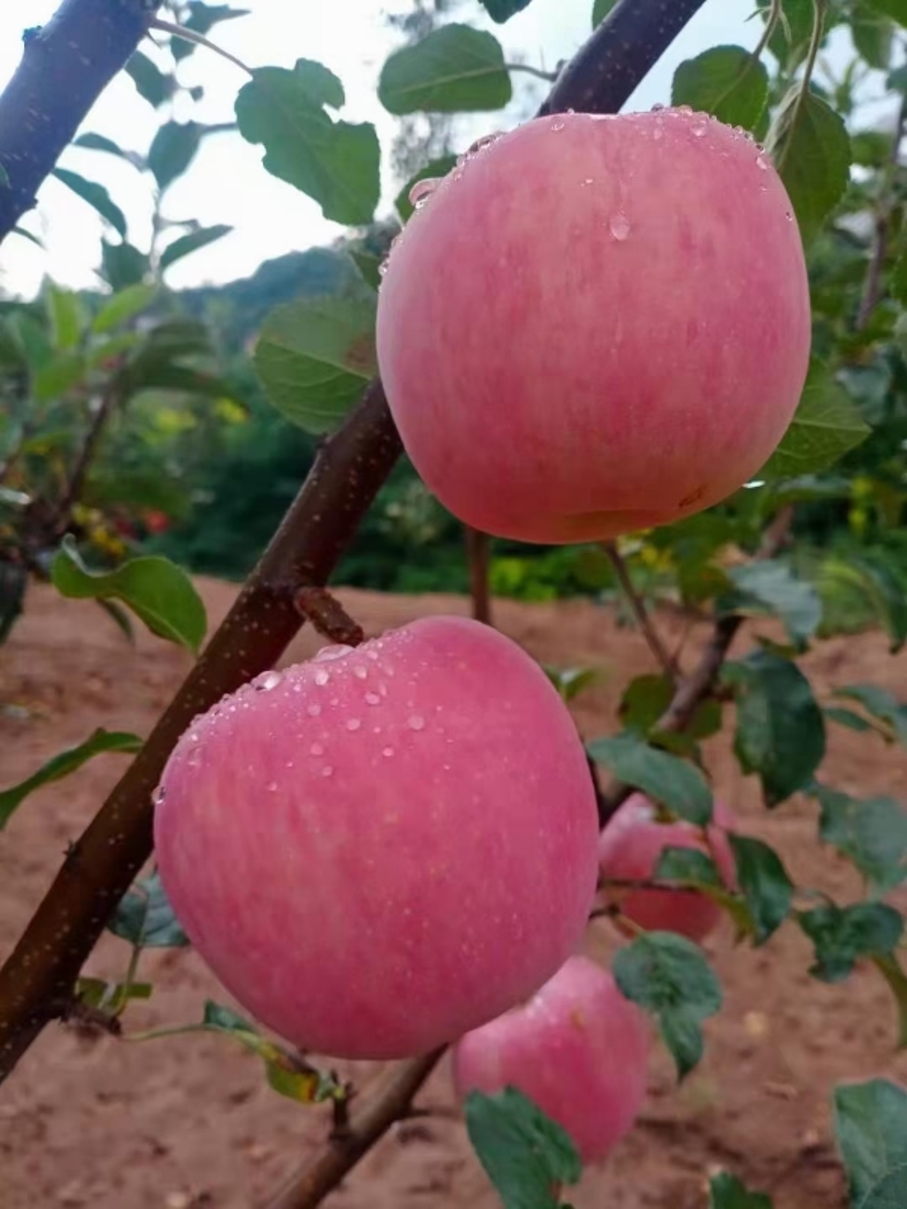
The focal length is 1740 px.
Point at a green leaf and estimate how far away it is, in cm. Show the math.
Location: (312, 139)
Edge pixels: (256, 71), (372, 216)
Size in pixels = √((372 - 256)² + (216 - 71)²) = 186 px
Physical size ≈ 4.9 cm
Distance = focal length · physical size / size in pixels = 1740 · 4.9 / 186 = 45.8 cm
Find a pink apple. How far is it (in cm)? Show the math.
Location: (384, 841)
Edge pixels: (200, 949), (572, 726)
Size in pixels = √((572 - 200)² + (949 - 726)²) = 434 px
Physical size ≈ 9.3 cm
Distance = focal length · physical size / size in pixels = 1740 · 9.3 / 434 = 37.3 cm
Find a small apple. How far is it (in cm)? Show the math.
Location: (566, 1057)
Edge pixels: (469, 1032), (646, 1079)
Size in pixels = √((646 - 469)² + (1079 - 1032)²) = 183 px
Physical size ≈ 6.8 cm
Distance = focal length · physical size / size in pixels = 1740 · 6.8 / 183 = 64.7 cm
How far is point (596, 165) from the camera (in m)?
0.366
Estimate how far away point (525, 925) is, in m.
0.376
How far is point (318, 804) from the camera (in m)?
0.369
